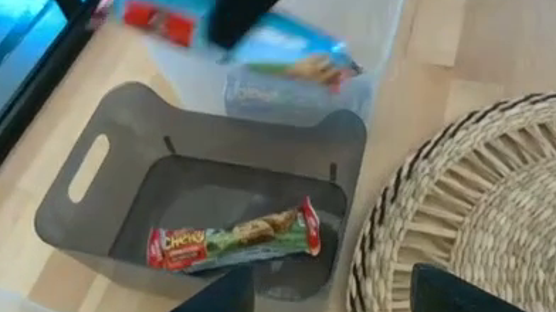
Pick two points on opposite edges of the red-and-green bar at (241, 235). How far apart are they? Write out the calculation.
True size ≈ 13.2 cm
Edges: (146, 250), (321, 224)
Size in the image = √((321 - 146)² + (250 - 224)²) = 177 px
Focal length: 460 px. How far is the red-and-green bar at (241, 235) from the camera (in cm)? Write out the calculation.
Distance from the camera = focal length · true size / size in the image = 460 · 13.2 / 177 = 34.3 cm
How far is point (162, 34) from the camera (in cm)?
21.0
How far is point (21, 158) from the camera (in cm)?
42.6
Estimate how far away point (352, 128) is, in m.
0.311
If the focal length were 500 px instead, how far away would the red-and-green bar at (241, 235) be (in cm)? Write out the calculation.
Distance from the camera = focal length · true size / size in the image = 500 · 13.2 / 177 = 37.3 cm
